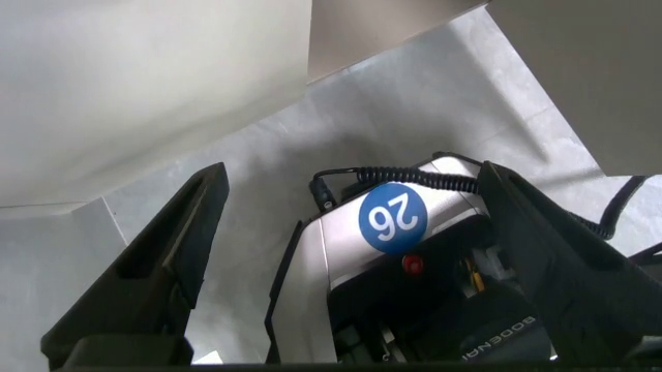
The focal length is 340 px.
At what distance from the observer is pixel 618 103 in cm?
51.0

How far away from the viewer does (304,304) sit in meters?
0.45

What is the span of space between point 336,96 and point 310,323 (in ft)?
1.44

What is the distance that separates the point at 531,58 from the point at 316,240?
1.664 feet

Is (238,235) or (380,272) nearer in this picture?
(380,272)

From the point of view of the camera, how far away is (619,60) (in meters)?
0.47

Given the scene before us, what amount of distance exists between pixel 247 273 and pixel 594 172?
0.80m

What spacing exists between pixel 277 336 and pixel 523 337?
32.2cm

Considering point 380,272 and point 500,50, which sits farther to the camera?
point 500,50

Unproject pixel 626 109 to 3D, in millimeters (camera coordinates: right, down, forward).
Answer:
(446, -124, 503)

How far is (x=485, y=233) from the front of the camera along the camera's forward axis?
489 mm

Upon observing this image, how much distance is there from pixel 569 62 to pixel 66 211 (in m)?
0.84

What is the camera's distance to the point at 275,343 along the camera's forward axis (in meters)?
0.47

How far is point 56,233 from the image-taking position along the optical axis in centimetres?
50.1

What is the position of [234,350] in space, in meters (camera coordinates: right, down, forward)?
(-0.195, 0.323, 0.678)

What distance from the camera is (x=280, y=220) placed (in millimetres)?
680

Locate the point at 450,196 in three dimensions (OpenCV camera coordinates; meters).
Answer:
(0.166, 0.008, 0.467)

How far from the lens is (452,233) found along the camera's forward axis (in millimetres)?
474

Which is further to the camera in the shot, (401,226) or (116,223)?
(116,223)

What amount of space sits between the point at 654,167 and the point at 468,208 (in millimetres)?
301

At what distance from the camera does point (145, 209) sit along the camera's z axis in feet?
2.11
